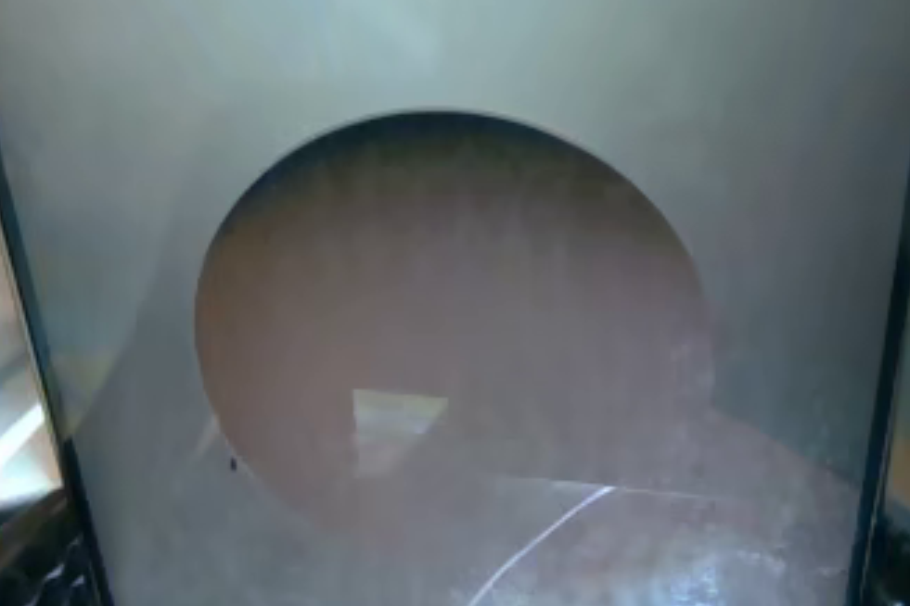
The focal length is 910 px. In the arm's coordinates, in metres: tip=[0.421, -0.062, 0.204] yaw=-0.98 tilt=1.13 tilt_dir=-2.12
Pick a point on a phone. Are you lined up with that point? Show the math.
Phone: at (452, 9)
Spot straight below the gripper: (489, 542)
Gap right in the image ≈ 0.028 m (measured in the arm's xy plane; from this camera angle, the point appears left of the landing spot)
Gap up in the image ≈ 0.029 m
Image right, in the arm's axes = (cos(yaw), sin(yaw)) = (cos(-0.98), sin(-0.98)) = (0.557, -0.830)
Image up, in the arm's axes = (-sin(yaw), cos(yaw)) = (0.830, 0.557)
Move = gap right × image right + gap up × image up = 0.028 × (0.557, -0.830) + 0.029 × (0.830, 0.557) = (0.040, -0.007) m
Target = tip + move = (0.421, -0.062) + (0.040, -0.007) = (0.461, -0.069) m
Distance to move = √(0.040² + (-0.007)²) = 0.041 m
Lined up (within 0.02 m)? 0.041 ≥ 0.02, so no
